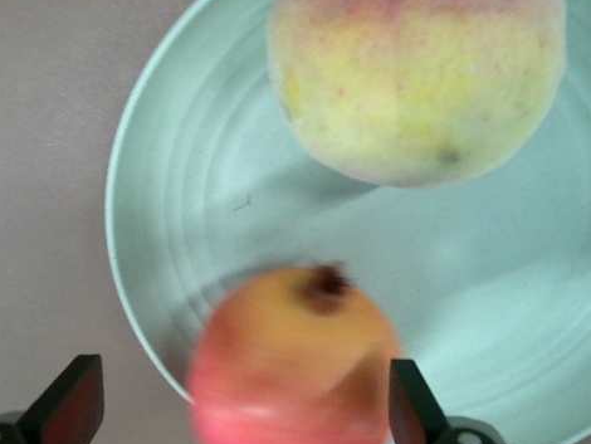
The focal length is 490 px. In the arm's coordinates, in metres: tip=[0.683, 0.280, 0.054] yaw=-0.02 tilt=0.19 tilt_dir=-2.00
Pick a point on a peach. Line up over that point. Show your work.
Peach: pixel (418, 49)
Where the gripper would land: (250, 367)
Error right in the picture ≈ 0.046 m
Error up in the picture ≈ 0.103 m
Picture right, in the arm's axes = (cos(yaw), sin(yaw)) = (cos(-0.02), sin(-0.02)) = (1.000, -0.020)
Picture up, in the arm's axes = (-sin(yaw), cos(yaw)) = (0.020, 1.000)
Move = error right · picture right + error up · picture up = 0.046 · (1.000, -0.020) + 0.103 · (0.020, 1.000) = (0.048, 0.102) m
Goal = tip + move = (0.683, 0.280) + (0.048, 0.102) = (0.731, 0.382) m
Distance to move = √(0.048² + 0.102²) = 0.113 m
Lined up before the move (within 0.02 m)? 0.113 ≥ 0.02, so no
